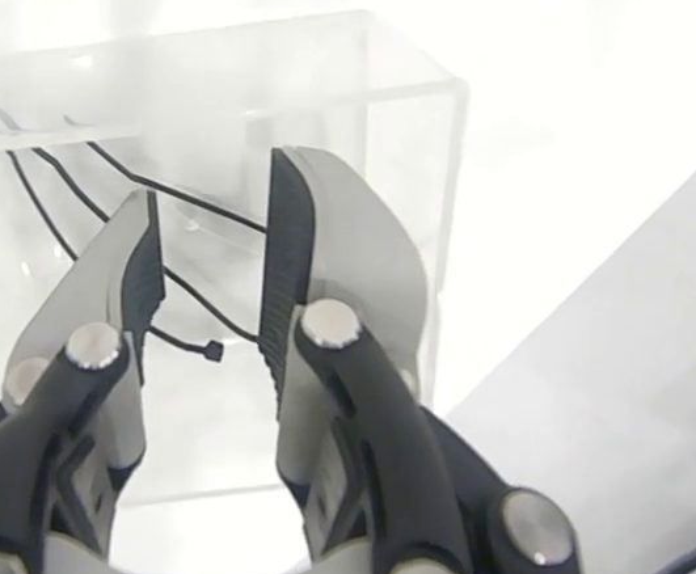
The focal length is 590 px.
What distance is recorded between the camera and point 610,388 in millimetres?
1369

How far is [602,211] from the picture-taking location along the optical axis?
0.165 m

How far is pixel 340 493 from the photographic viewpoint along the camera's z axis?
0.078 meters

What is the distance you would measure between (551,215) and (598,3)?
5.3 centimetres

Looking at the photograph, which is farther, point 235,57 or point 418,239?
point 418,239

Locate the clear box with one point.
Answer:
(165, 70)

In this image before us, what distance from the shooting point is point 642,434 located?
1493mm

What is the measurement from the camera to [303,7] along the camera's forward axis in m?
0.112

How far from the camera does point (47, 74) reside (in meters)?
0.106

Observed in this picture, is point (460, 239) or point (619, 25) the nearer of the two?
point (619, 25)

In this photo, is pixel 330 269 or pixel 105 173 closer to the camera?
pixel 330 269

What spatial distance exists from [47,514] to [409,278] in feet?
0.186

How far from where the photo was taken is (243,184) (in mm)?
135

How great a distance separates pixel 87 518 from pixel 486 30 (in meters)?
0.117

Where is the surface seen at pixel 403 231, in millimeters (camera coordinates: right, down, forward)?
(7, -9, 93)

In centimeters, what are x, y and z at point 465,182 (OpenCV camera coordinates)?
(2.7, -2.7, 14.9)

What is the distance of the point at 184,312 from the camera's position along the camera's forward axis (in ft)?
0.505

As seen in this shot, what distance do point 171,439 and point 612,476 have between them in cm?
156.4
